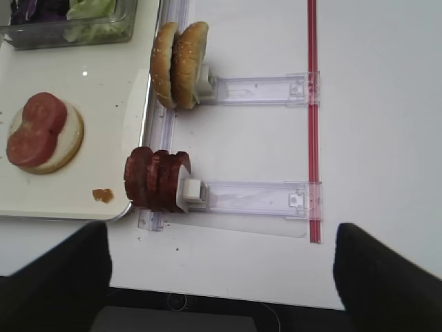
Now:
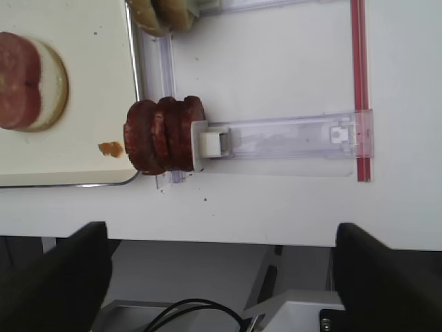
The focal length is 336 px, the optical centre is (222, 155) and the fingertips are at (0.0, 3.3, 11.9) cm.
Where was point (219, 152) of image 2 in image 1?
[198, 196]
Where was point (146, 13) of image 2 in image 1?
[164, 85]
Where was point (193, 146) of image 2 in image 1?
[178, 185]
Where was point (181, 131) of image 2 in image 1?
[171, 172]
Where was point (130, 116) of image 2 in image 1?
[134, 153]
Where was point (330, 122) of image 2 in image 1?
[289, 189]
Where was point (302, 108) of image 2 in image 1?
[268, 176]
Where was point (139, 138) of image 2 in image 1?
[136, 171]
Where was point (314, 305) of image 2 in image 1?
out of view
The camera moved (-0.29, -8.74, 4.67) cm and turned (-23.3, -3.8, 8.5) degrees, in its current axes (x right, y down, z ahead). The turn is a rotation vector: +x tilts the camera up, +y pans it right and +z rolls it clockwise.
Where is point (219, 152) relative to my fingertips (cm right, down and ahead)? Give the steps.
Same point in image 1: (198, 196)
Lens distortion: small
With the camera's turn undone = (198, 196) rotated by (23.3, 3.8, -8.5) degrees = (216, 59)
Shift in y = 59 - 152 = -93 px
Pixels from centre = 59 - 155 = -96 px
Depth = (focal length * move down - pixels from centre * move ahead) / shift = (336 * (-8.74) - (-96) * 4.67) / (-93) = (-2936.64 - (-448.32)) / (-93) = -2488.32 / (-93) = 26.8 cm
Right of the camera = (x - centre x) * depth / focal length = (219 - 222) * 26.8 / 336 = -0.2 cm
Down from the camera = (y - centre y) * depth / focal length = (152 - 155) * 26.8 / 336 = -0.2 cm
Offset = (right, down, depth) - fingertips = (-0.2, -0.2, 26.8) - (0.0, 3.3, 11.9) = (-0.2, -3.5, 14.9) cm
Would closing now pinch that exact spot? no
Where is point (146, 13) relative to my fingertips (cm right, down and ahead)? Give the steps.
Same point in image 1: (164, 85)
Lens distortion: small
With the camera's turn undone = (164, 85) rotated by (23.3, 3.8, -8.5) degrees = (156, -68)
Shift in y = -68 - 13 = -81 px
Pixels from centre = -68 - 155 = -223 px
Depth = (focal length * move down - pixels from centre * move ahead) / shift = (336 * (-8.74) - (-223) * 4.67) / (-81) = (-2936.64 - (-1041.41)) / (-81) = -1895.23 / (-81) = 23.4 cm
Right of the camera = (x - centre x) * depth / focal length = (146 - 222) * 23.4 / 336 = -5.3 cm
Down from the camera = (y - centre y) * depth / focal length = (13 - 155) * 23.4 / 336 = -9.9 cm
Offset = (right, down, depth) - fingertips = (-5.3, -9.9, 23.4) - (0.0, 3.3, 11.9) = (-5.3, -13.2, 11.5) cm
Would closing now pinch that exact spot? no
